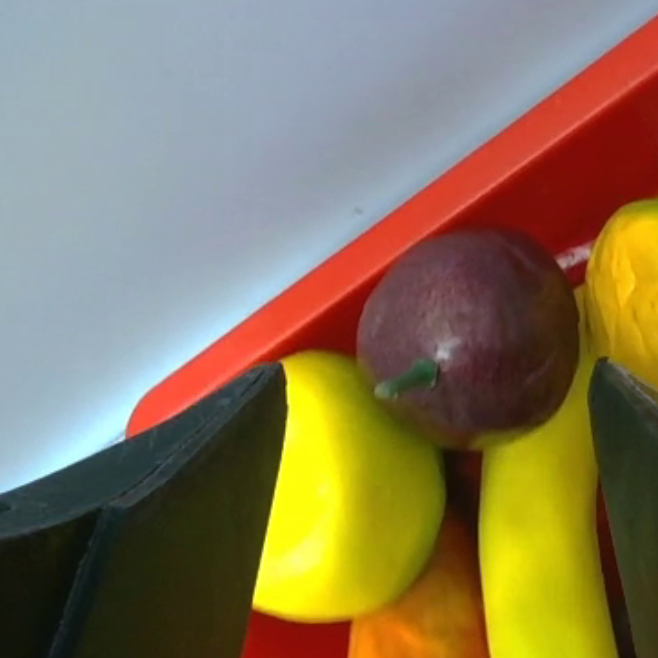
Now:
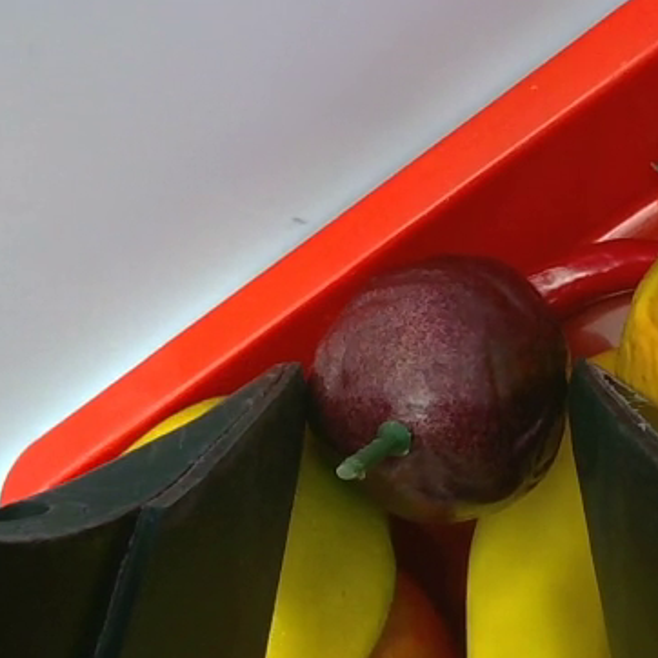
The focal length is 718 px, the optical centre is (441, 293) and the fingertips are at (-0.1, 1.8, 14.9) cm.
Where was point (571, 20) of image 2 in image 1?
[597, 35]
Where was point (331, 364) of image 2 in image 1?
[376, 316]
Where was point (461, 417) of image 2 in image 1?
[478, 356]
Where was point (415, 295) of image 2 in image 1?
[444, 259]
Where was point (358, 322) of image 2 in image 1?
[397, 282]
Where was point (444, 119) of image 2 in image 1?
[486, 121]
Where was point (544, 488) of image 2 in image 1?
[554, 426]
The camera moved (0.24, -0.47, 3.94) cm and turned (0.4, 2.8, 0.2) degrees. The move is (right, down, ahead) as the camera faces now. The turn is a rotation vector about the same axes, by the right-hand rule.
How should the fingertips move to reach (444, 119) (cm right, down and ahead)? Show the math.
In image 1: (486, 121)
Lens distortion: small, but there's too little parallax to triangulate reliably
Depth ≈ 23.5 cm
Right of the camera = (x − centre x) × depth ÷ focal length = (444 − 441) × 23.5 ÷ 718 = 0.1 cm
Down from the camera = (y − centre y) × depth ÷ focal length = (119 − 293) × 23.5 ÷ 718 = -5.7 cm
Offset = (right, down, depth) − fingertips = (0.1, -5.7, 23.5) − (-0.1, 1.8, 14.9) = (0.2, -7.5, 8.6) cm
Between the fingers? no
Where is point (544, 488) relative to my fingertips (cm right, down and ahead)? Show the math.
In image 1: (554, 426)
Lens distortion: small
With the camera's turn undone = (554, 426) rotated by (-0.4, -2.8, -0.2) degrees = (519, 430)
Parallax in y = 430 − 488 = -58 px
Pixels from centre = 430 − 293 = 137 px
Depth = (focal length × move down − pixels from centre × move ahead) ÷ parallax = (718 × (-0.47) − 137 × 3.94) ÷ (-58) = (-337.46 − 539.78) ÷ (-58) = -877.24 ÷ (-58) = 15.1 cm
Right of the camera = (x − centre x) × depth ÷ focal length = (544 − 441) × 15.1 ÷ 718 = 2.2 cm
Down from the camera = (y − centre y) × depth ÷ focal length = (488 − 293) × 15.1 ÷ 718 = 4.1 cm
Offset = (right, down, depth) − fingertips = (2.2, 4.1, 15.1) − (-0.1, 1.8, 14.9) = (2.3, 2.3, 0.2) cm
Between the fingers? maybe
